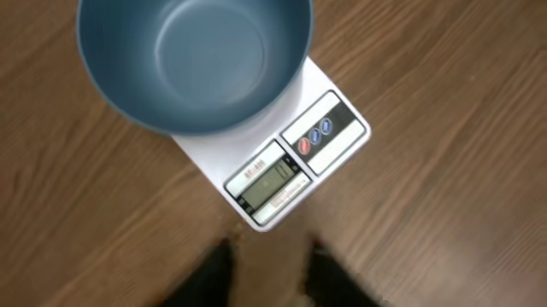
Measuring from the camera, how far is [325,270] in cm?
7.3

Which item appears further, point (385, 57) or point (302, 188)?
point (385, 57)

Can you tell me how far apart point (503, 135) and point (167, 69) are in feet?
1.131

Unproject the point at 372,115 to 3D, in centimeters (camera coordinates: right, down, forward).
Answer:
(10.1, -4.1, 28.9)

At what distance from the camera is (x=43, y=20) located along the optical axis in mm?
305

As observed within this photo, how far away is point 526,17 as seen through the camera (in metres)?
0.294

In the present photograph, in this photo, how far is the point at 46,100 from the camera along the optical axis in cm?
29.7

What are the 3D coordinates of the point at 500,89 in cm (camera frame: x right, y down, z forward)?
(23.7, -6.9, 28.8)

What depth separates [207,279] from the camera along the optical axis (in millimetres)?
65

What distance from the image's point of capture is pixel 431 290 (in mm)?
274

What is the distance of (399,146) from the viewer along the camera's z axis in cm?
28.6

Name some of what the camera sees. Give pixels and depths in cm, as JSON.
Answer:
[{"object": "white scale", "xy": [285, 166], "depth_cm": 26.8}, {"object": "blue bowl", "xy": [195, 59], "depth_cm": 26.4}]

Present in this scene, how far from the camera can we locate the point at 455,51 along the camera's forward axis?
0.961 ft

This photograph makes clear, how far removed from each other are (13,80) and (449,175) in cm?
47.6

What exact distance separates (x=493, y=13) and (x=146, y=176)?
1.337ft

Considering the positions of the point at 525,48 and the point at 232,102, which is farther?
the point at 525,48

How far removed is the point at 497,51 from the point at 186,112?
328 millimetres
